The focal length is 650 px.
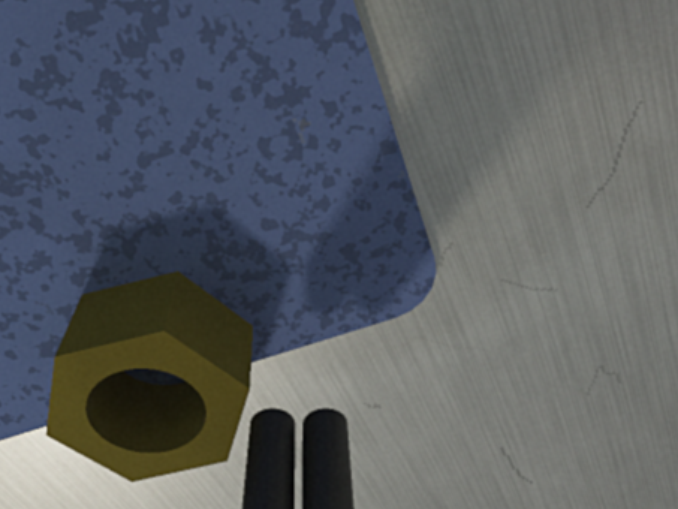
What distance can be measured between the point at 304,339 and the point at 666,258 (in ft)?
0.236

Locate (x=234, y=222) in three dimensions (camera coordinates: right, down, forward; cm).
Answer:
(-1.8, -0.6, 11.2)

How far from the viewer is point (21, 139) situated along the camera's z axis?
101 mm

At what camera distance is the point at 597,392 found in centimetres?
14.6

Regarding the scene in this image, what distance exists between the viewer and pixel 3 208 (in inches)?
4.21

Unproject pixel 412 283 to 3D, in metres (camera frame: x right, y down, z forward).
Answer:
(0.014, 0.005, 0.122)

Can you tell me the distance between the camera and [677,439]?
0.157 metres

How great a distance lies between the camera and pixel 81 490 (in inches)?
5.91

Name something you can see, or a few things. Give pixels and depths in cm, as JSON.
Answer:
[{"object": "nut", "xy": [141, 410], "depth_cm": 12.4}]

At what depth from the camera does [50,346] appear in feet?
0.406

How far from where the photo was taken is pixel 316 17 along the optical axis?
0.094m

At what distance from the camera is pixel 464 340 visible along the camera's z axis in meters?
0.134
